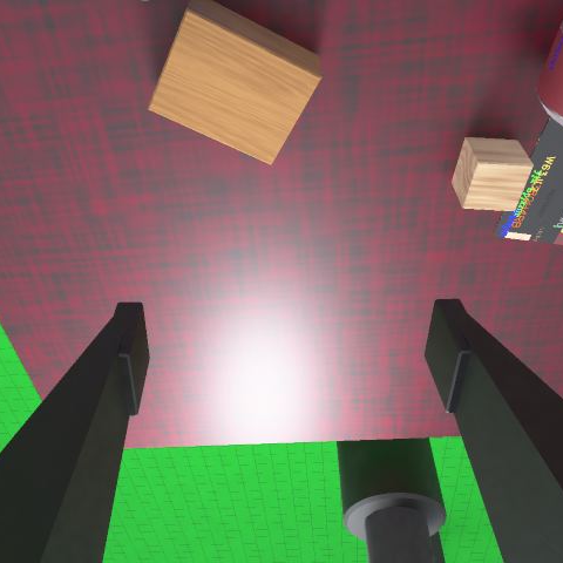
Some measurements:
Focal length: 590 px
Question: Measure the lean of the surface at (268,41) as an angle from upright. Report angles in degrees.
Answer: 0 degrees

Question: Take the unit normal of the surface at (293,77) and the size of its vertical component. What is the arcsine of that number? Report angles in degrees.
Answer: 90 degrees

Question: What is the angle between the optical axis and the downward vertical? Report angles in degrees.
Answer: 40 degrees

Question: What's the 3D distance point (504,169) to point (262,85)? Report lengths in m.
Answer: 0.125 metres

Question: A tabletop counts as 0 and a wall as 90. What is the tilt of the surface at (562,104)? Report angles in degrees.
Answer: 72 degrees

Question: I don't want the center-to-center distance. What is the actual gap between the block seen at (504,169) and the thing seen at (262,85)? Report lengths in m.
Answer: 0.088 metres

